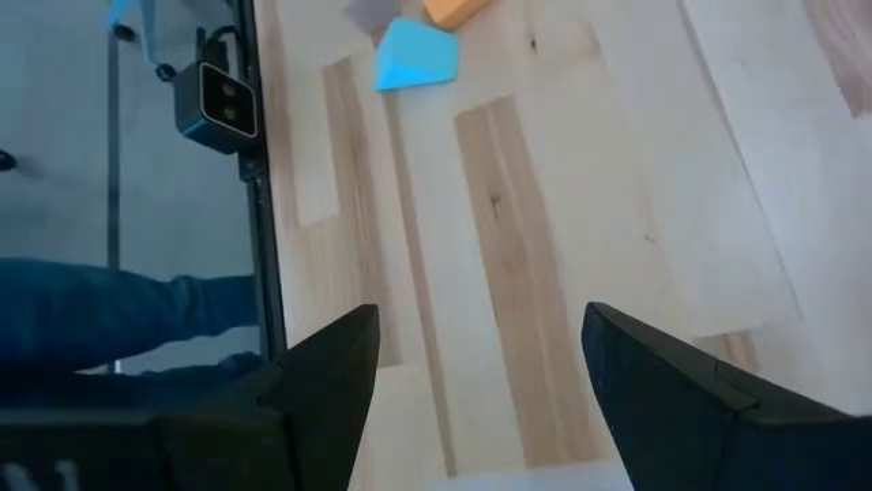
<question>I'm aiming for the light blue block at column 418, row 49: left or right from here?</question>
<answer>Left</answer>
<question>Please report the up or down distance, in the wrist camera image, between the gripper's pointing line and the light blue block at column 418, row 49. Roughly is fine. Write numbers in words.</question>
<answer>Up by eight centimetres</answer>
